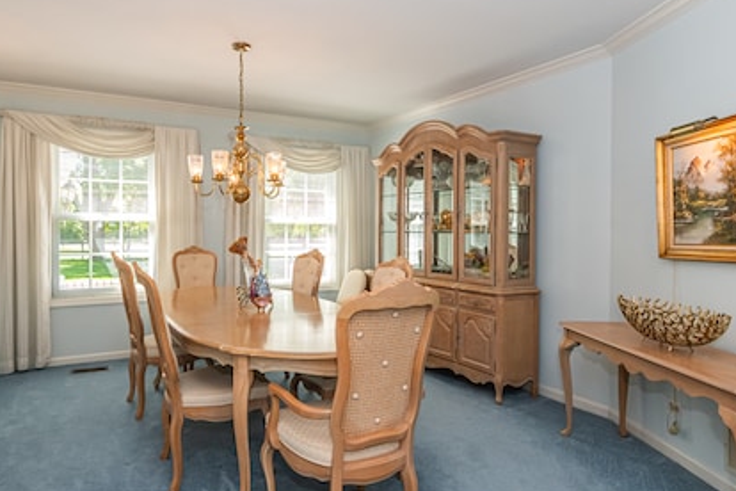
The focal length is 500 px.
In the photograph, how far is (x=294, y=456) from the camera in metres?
1.97

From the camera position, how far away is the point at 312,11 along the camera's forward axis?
287 cm

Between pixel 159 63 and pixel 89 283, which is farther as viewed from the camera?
pixel 89 283

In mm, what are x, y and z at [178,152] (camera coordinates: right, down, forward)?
(-1885, -923, 4766)

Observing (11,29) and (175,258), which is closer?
(11,29)

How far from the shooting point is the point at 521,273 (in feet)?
13.3

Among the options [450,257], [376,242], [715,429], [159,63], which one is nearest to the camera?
[715,429]

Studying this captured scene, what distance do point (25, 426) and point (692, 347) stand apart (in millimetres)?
3835

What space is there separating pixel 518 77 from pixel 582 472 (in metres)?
2.90

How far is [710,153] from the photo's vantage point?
2.73 metres

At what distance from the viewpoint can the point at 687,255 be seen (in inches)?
113

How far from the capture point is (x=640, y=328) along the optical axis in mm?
2611

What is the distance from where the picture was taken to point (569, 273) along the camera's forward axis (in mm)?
3877

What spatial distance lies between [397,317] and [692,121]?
7.04 feet

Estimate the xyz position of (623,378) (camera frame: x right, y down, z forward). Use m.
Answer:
(1.55, 0.81, 3.26)

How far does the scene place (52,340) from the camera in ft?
14.4

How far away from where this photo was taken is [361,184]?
592 cm

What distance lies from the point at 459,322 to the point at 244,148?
2204 millimetres

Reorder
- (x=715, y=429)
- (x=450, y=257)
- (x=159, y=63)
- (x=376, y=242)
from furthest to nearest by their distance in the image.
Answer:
(x=376, y=242)
(x=450, y=257)
(x=159, y=63)
(x=715, y=429)

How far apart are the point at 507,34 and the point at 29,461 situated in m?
3.83

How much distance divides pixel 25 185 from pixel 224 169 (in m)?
2.19

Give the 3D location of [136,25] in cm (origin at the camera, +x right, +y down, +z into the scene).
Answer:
(-146, -137, 298)
